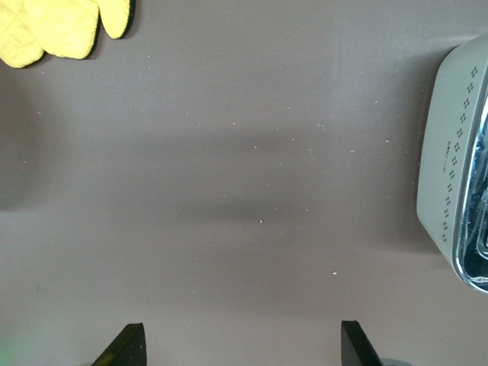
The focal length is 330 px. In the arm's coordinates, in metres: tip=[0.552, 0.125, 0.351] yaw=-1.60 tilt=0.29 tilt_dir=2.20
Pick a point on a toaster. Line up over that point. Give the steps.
Toaster: at (469, 171)
Spot straight below the gripper: (309, 180)
Error right in the image ≈ 0.153 m
Error up in the image ≈ 0.050 m
Image right, in the arm's axes = (cos(yaw), sin(yaw)) = (cos(-1.60), sin(-1.60)) = (-0.029, -1.000)
Image up, in the arm's axes = (-sin(yaw), cos(yaw)) = (1.000, -0.029)
Move = error right * image right + error up * image up = 0.153 * (-0.029, -1.000) + 0.050 * (1.000, -0.029) = (0.046, -0.154) m
New position = tip + move = (0.552, 0.125) + (0.046, -0.154) = (0.598, -0.029) m
Distance to move = sqrt(0.046^2 + (-0.154)^2) = 0.161 m
Lined up already (within 0.02 m)? 0.161 >= 0.02, so no
